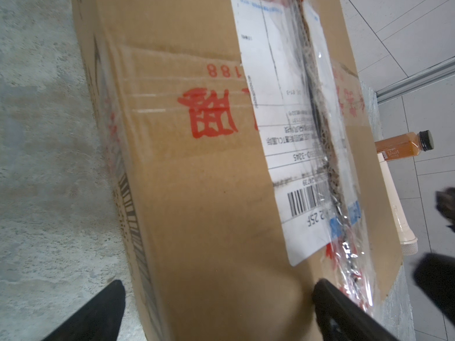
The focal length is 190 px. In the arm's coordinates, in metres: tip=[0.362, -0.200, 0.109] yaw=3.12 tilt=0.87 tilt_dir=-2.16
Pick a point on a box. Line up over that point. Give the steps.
Box: at (219, 285)
Spot straight below the gripper: (216, 291)
Offset right in the picture ~ -0.013 m
Offset up in the picture ~ 0.009 m
Picture right, in the arm's axes = (cos(yaw), sin(yaw)) = (cos(3.12), sin(3.12)) = (-1.000, 0.022)
Picture up, in the arm's axes = (-sin(yaw), cos(yaw)) = (-0.022, -1.000)
Move = offset right * picture right + offset up * picture up = -0.013 * (-1.000, 0.022) + 0.009 * (-0.022, -1.000) = (0.013, -0.009) m
Goal = tip + move = (0.362, -0.200) + (0.013, -0.009) = (0.375, -0.209) m
Length of the move = sqrt(0.013**2 + (-0.009)**2) = 0.016 m
Lined up to begin with (within 0.02 m)? 0.016 < 0.02, so yes
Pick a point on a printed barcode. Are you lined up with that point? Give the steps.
Printed barcode: at (304, 198)
Spot straight below the gripper: (216, 291)
Offset right in the picture ~ 0.035 m
Offset up in the picture ~ 0.041 m
Picture right, in the arm's axes = (cos(yaw), sin(yaw)) = (cos(3.12), sin(3.12)) = (-1.000, 0.022)
Picture up, in the arm's axes = (-sin(yaw), cos(yaw)) = (-0.022, -1.000)
Move = offset right * picture right + offset up * picture up = 0.035 * (-1.000, 0.022) + 0.041 * (-0.022, -1.000) = (-0.036, -0.040) m
Goal = tip + move = (0.362, -0.200) + (-0.036, -0.040) = (0.326, -0.240) m
Length of the move = sqrt((-0.036)**2 + (-0.040)**2) = 0.054 m
Lined up (within 0.02 m)? 0.054 >= 0.02, so no
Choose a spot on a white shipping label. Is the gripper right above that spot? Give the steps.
White shipping label: at (269, 48)
Spot straight below the gripper: (216, 291)
Offset right in the picture ~ 0.015 m
Offset up in the picture ~ 0.114 m
Picture right, in the arm's axes = (cos(yaw), sin(yaw)) = (cos(3.12), sin(3.12)) = (-1.000, 0.022)
Picture up, in the arm's axes = (-sin(yaw), cos(yaw)) = (-0.022, -1.000)
Move = offset right * picture right + offset up * picture up = 0.015 * (-1.000, 0.022) + 0.114 * (-0.022, -1.000) = (-0.018, -0.114) m
Goal = tip + move = (0.362, -0.200) + (-0.018, -0.114) = (0.344, -0.314) m
Length of the move = sqrt((-0.018)**2 + (-0.114)**2) = 0.115 m
Lined up (within 0.02 m)? 0.115 >= 0.02, so no
